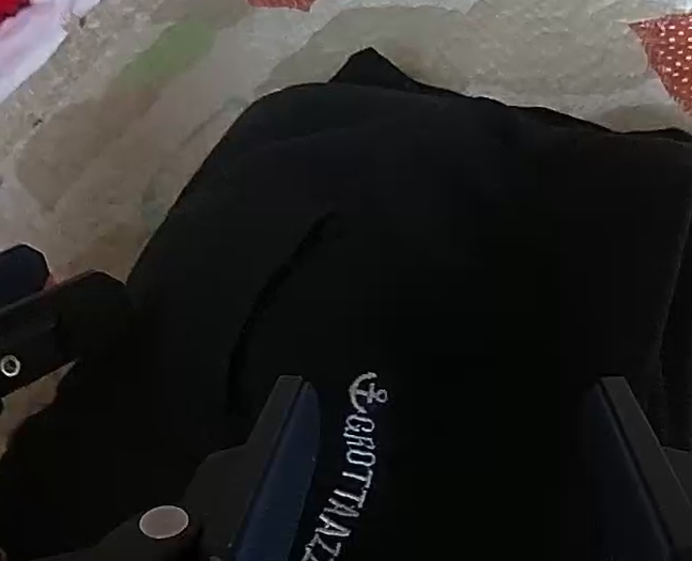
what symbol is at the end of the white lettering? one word anchor
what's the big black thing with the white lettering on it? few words a piece of black fabric, likely clothing
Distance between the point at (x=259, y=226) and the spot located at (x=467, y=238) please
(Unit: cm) 6.6 cm
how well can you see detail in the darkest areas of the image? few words poorly, they're nearly pure black
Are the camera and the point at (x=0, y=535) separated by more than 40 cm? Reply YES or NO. NO
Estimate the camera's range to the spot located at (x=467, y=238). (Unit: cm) 16.4 cm
